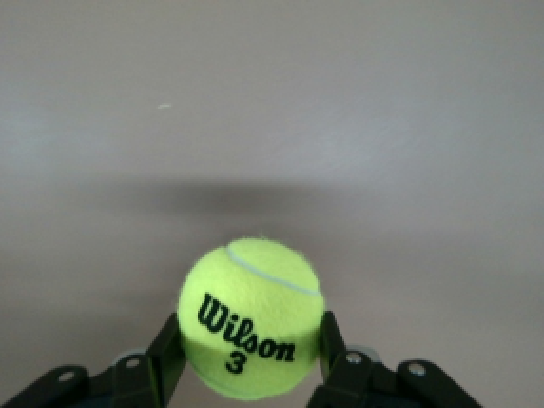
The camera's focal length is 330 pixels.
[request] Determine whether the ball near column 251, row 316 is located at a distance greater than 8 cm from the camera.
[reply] yes
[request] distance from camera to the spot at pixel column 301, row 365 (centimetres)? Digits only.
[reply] 12.6
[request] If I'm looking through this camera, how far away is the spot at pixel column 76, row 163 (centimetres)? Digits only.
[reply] 31.7
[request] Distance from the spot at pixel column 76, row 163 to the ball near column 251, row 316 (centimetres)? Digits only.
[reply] 28.2
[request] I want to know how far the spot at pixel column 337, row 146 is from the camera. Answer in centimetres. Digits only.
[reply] 29.8
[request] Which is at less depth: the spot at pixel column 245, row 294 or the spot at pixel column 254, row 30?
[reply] spot at pixel column 245, row 294
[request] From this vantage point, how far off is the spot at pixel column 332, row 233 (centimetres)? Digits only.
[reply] 30.7
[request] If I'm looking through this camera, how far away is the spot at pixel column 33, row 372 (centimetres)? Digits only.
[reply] 34.6
